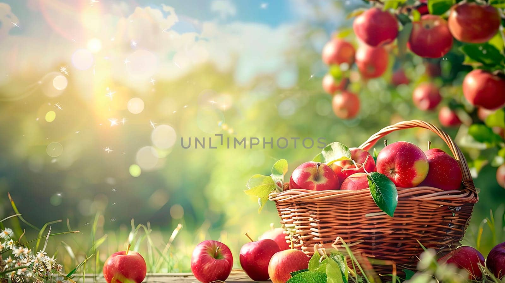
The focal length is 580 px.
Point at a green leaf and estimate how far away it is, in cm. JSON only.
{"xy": [383, 192], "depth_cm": 82.6}
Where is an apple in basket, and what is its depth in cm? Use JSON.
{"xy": [314, 177], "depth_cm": 92.2}
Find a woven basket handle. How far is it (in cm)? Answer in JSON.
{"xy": [434, 130], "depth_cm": 95.4}
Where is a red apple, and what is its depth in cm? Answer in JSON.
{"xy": [403, 164], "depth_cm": 86.8}
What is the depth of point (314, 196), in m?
0.866
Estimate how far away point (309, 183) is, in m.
0.915
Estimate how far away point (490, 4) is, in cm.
107.9
